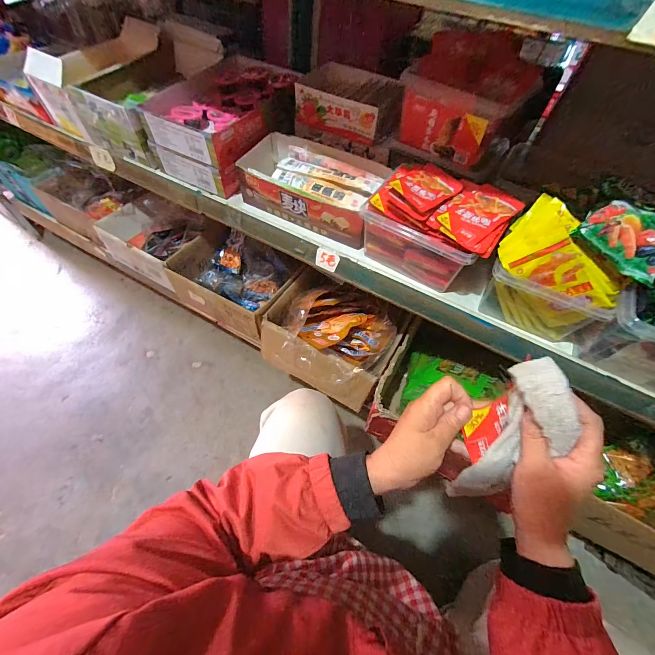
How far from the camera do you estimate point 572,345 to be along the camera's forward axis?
18.33 inches

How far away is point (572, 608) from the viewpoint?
0.249m

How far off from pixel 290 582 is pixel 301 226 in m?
0.525

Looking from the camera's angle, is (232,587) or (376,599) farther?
(376,599)

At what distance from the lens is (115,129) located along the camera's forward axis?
1.923 ft

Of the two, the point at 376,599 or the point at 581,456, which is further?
the point at 376,599

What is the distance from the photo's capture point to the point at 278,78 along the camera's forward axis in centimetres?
65.3

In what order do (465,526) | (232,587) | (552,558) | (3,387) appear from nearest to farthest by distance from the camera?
1. (232,587)
2. (552,558)
3. (465,526)
4. (3,387)

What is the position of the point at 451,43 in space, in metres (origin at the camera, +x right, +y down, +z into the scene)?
(0.205, -0.467, 0.515)

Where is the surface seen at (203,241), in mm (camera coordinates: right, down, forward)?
(-316, -219, 799)

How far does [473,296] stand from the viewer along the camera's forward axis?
20.41 inches

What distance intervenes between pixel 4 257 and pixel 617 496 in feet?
6.584

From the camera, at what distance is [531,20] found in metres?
0.268

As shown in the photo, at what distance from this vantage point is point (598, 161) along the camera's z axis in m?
0.650

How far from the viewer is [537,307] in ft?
1.461

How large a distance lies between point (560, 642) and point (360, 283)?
0.454 m

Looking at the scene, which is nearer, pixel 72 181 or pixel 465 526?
pixel 465 526

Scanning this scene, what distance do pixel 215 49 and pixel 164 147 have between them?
0.287 meters

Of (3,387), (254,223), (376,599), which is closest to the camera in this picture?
(376,599)

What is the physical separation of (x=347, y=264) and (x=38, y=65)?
2.224 feet

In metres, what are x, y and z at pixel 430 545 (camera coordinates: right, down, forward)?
(0.245, 0.515, 0.740)

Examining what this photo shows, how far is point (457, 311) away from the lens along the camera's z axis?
19.27 inches

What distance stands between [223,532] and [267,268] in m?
0.621
